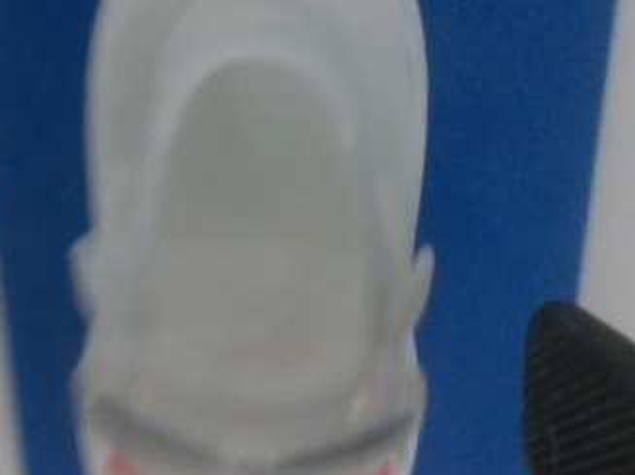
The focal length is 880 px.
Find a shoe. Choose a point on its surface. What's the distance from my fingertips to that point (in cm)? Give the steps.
Where the fingertips would meet: pixel (270, 378), depth ≈ 11.9 cm
Shoe: pixel (253, 163), depth ≈ 16.4 cm
Forward = object depth - fingertip depth = 16.4 - 11.9 = 4.5 cm
Right of the fingertips ≈ -0.2 cm
Down from the fingertips ≈ -2.9 cm
Total distance = sqrt(forward^2 + right^2 + down^2) = sqrt(4.5^2 + (-0.2)^2 + (-2.9)^2) = 5.4 cm
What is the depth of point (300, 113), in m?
0.160
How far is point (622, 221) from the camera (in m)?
0.167
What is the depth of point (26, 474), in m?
0.193
